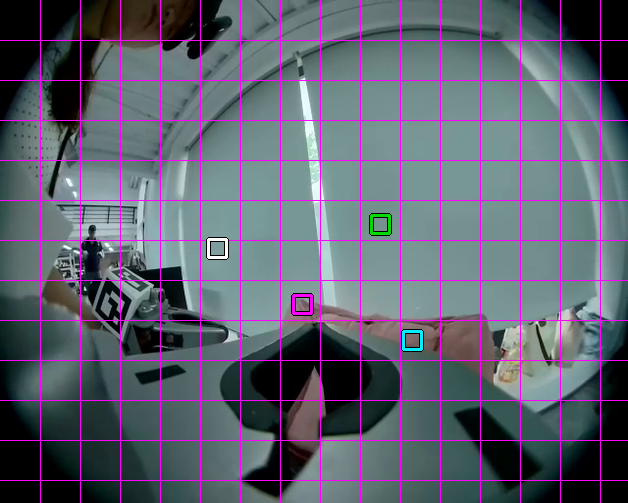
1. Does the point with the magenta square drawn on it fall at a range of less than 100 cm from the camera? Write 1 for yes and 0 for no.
1
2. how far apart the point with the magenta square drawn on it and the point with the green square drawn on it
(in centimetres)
43.4
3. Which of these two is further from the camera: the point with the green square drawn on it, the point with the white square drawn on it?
point with the white square drawn on it
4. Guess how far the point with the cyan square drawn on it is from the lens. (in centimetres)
29.9
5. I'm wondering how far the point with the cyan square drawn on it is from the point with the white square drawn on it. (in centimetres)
121.3
